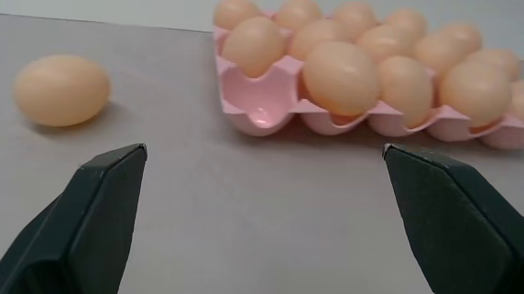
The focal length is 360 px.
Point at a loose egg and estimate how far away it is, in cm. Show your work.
Location: (62, 90)
Edges: (61, 54), (61, 126)
Size in pixels = 126 − 54 = 72 px
Actual size ≈ 3.8 cm
Distance from the camera = focal length × actual size / size in pixels = 360 × 3.8 / 72 = 19.0 cm
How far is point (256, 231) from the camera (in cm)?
16.5
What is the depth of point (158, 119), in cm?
21.5
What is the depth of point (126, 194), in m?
0.086
